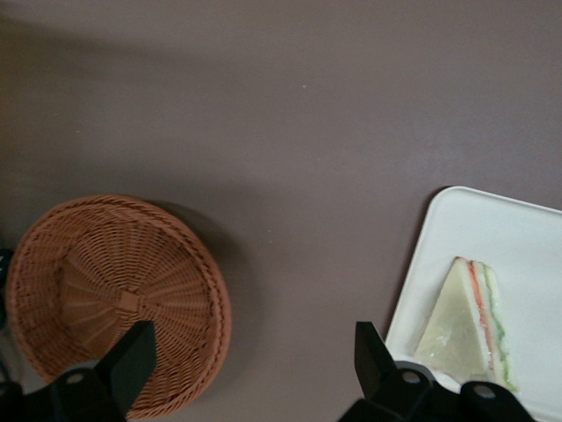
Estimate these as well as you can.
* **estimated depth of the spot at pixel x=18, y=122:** 44.9 cm
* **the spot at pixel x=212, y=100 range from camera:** 42.3 cm
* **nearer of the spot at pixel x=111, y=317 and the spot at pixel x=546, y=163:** the spot at pixel x=546, y=163
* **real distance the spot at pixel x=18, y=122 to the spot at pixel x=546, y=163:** 66.5 cm
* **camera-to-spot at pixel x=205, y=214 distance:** 44.5 cm
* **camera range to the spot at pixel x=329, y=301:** 44.9 cm
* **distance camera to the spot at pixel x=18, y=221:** 47.0 cm
